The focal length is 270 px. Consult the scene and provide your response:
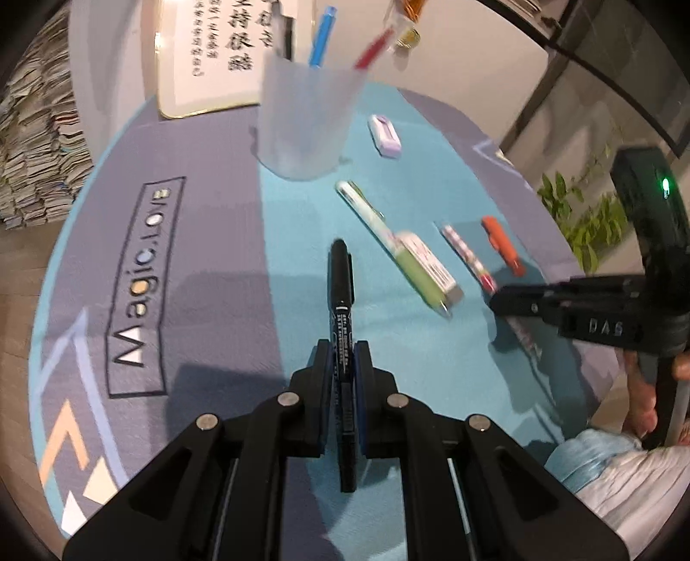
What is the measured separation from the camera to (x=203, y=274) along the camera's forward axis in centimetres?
13.6

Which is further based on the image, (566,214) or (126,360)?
(566,214)

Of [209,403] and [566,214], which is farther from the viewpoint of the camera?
[566,214]

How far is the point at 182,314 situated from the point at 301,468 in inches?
3.88

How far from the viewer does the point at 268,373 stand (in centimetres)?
11.9

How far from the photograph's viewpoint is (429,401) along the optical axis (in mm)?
130

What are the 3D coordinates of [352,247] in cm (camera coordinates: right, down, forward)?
(0.4, -2.2, 17.2)

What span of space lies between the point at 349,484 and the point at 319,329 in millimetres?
81

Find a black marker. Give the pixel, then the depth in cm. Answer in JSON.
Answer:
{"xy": [341, 285], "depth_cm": 14.1}

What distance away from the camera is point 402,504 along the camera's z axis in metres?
0.097

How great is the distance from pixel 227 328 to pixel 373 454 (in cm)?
9.4

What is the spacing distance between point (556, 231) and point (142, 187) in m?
0.487

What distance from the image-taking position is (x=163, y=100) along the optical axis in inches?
7.22

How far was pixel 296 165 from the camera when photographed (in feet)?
0.595

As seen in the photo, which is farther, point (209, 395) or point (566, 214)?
point (566, 214)

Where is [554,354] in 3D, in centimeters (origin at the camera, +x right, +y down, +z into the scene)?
(18.0, 6.4, 17.0)

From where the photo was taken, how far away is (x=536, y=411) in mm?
140

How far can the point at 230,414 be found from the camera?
10.3 centimetres
